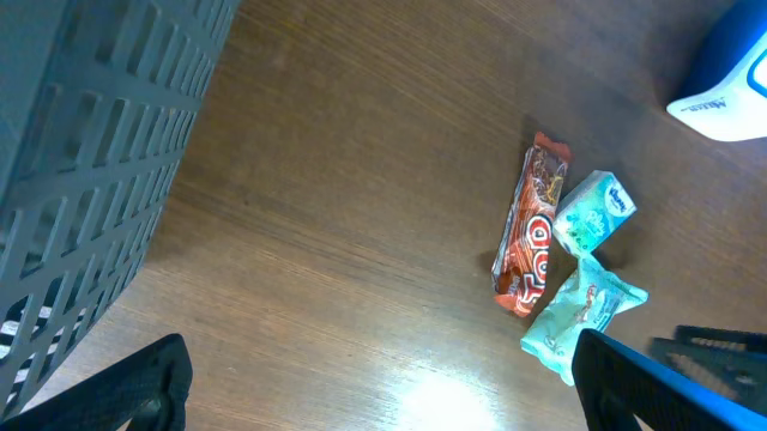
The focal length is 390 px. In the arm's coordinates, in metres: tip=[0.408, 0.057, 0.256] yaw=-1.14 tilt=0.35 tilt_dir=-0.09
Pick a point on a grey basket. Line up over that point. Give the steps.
Grey basket: pixel (108, 64)
Spot straight below the gripper: (331, 207)
Error right in the image ~ -0.080 m
Error up in the image ~ 0.077 m
Image right, in the arm's axes = (cos(yaw), sin(yaw)) = (cos(-1.14), sin(-1.14)) = (0.418, -0.909)
Image up, in the arm's axes = (-sin(yaw), cos(yaw)) = (0.909, 0.418)
Move = error right * image right + error up * image up = -0.080 * (0.418, -0.909) + 0.077 * (0.909, 0.418) = (0.037, 0.105) m
Goal = tip + move = (0.408, 0.057) + (0.037, 0.105) = (0.445, 0.162) m
Distance to move = sqrt(0.037**2 + 0.105**2) = 0.111 m
Lined up already (within 0.02 m)? 0.111 >= 0.02, so no
